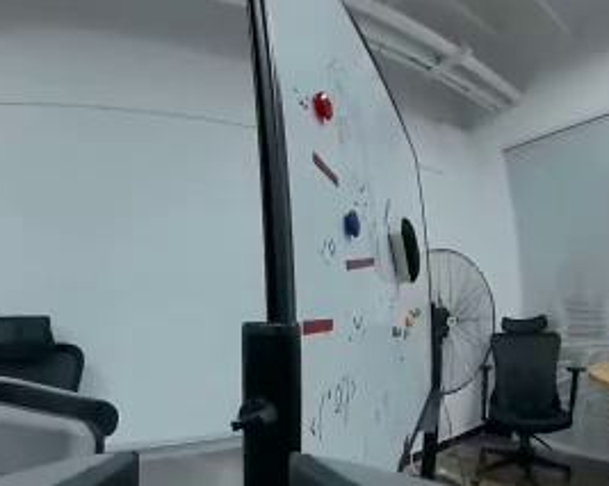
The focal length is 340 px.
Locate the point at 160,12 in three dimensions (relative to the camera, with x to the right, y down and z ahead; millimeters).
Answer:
(-797, -1461, 1828)

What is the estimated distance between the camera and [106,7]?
164.1 centimetres

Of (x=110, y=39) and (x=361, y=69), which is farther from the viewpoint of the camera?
(x=110, y=39)

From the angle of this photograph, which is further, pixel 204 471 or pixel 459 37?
pixel 459 37

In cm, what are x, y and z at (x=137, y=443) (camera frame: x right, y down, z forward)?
(-48.7, 62.1, 85.8)

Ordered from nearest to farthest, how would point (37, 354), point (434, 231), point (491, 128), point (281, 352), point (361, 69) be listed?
point (281, 352) → point (361, 69) → point (37, 354) → point (434, 231) → point (491, 128)

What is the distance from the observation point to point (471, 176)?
125.62 inches

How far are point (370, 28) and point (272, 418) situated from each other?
243.8 cm

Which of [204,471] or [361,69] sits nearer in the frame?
[361,69]

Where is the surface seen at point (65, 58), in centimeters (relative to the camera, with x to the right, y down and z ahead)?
(-120.5, -104.9, 145.9)

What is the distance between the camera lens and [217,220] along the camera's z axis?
1.739 meters

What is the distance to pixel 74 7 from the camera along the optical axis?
60.43 inches

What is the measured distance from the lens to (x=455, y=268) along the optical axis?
6.957ft

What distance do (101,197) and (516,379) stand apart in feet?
9.572

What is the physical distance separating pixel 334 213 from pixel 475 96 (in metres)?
3.095

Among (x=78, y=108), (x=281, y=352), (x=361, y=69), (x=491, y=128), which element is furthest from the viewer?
(x=491, y=128)

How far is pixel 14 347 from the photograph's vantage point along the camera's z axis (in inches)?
39.67

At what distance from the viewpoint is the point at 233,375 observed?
162.6 centimetres

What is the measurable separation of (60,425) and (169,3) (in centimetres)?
249.7

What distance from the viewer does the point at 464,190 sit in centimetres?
308.2

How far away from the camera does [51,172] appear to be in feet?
4.338

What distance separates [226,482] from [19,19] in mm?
2846

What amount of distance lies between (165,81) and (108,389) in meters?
1.656
